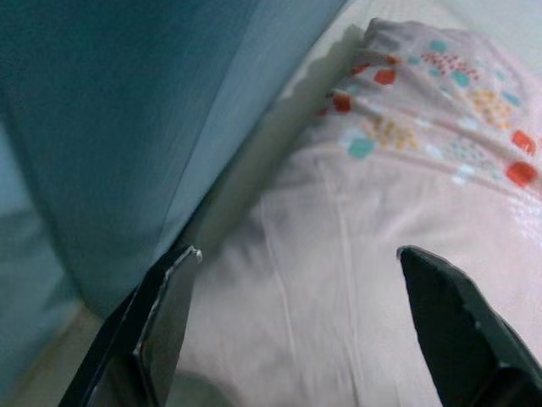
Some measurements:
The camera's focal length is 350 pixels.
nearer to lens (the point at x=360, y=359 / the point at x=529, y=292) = the point at x=360, y=359
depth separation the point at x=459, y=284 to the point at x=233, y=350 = 125 mm
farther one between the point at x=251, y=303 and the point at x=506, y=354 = the point at x=251, y=303
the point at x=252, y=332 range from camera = 210 mm
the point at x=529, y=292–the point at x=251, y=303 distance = 209 mm
